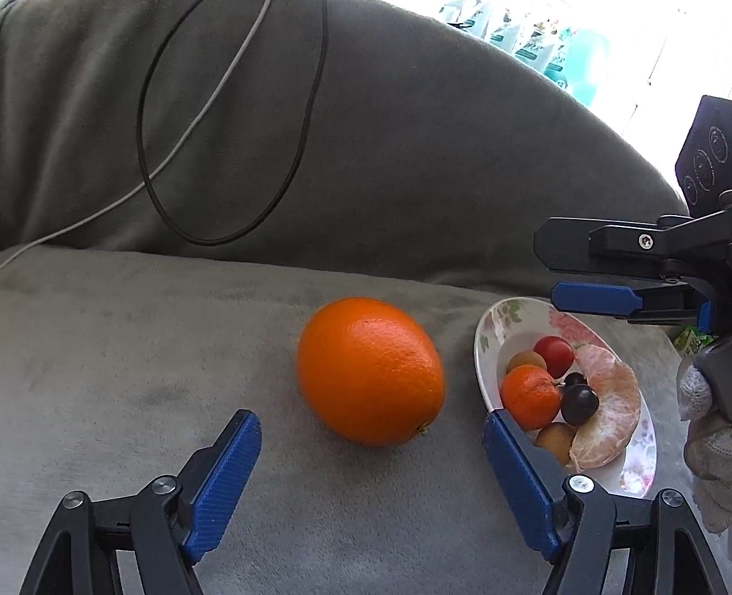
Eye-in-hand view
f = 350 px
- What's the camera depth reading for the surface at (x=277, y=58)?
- 6.3 in
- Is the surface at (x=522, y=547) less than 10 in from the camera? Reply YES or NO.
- YES
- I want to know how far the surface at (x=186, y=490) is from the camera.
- 2.6 in
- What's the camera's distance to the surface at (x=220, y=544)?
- 4.1 in
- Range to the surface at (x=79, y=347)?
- 5.5 in
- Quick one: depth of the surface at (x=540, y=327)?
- 9.8 in
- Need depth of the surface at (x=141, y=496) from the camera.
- 2.4 in
